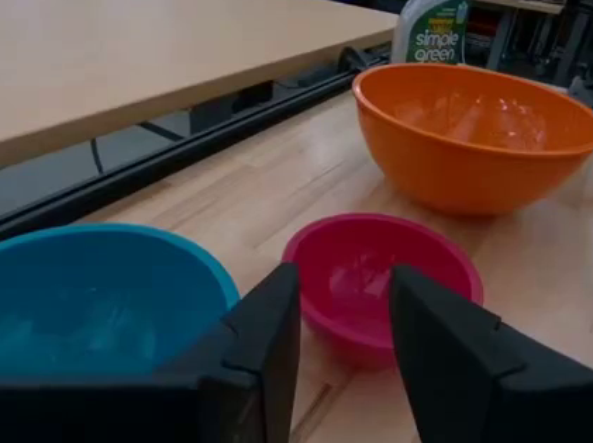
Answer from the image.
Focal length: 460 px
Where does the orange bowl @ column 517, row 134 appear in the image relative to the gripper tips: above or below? Above
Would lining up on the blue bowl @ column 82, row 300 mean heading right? No
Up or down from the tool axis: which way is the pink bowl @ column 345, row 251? down
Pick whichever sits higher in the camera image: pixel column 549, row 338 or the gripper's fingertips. The gripper's fingertips
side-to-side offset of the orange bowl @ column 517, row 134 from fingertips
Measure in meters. right: 0.196
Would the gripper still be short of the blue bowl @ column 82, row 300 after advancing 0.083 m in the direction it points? Yes
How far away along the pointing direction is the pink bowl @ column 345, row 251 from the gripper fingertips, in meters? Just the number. 0.189
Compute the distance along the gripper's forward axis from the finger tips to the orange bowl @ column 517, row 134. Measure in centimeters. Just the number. 36.5
